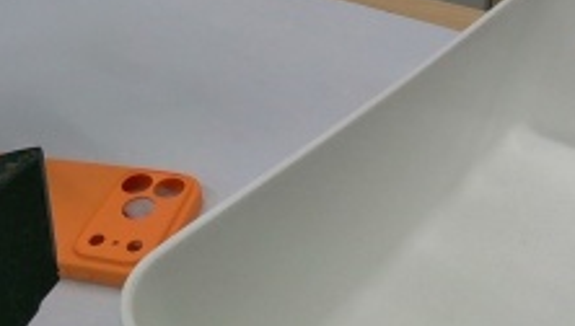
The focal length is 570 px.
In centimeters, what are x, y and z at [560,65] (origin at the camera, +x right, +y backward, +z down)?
(14.8, -30.4, -5.3)

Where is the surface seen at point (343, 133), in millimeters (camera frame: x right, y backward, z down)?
(19, -193, -10)

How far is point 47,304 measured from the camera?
10.13 inches

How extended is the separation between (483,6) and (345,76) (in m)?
1.266

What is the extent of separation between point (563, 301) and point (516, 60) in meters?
0.127

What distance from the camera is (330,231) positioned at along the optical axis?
0.211 metres

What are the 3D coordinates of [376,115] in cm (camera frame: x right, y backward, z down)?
(3.3, -20.6, -1.8)

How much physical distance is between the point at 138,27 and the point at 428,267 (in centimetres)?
36.3

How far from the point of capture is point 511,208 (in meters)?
0.287

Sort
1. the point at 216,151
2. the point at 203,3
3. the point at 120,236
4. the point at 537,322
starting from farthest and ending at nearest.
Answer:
the point at 203,3 > the point at 216,151 > the point at 120,236 > the point at 537,322

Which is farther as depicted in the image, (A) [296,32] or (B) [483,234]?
(A) [296,32]

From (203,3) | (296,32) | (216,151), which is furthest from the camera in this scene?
(203,3)

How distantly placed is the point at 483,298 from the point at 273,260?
108 millimetres

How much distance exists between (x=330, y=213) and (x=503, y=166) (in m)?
0.149

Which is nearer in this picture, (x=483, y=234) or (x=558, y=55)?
(x=483, y=234)

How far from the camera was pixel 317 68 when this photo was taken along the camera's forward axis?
42.2 cm

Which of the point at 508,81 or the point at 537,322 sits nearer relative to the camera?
the point at 537,322

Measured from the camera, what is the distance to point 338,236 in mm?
217

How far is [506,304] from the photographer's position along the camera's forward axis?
0.794 ft

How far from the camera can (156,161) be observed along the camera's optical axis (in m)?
0.341

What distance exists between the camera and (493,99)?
11.63 inches

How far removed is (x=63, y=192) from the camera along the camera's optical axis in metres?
0.304

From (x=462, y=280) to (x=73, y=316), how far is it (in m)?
0.172
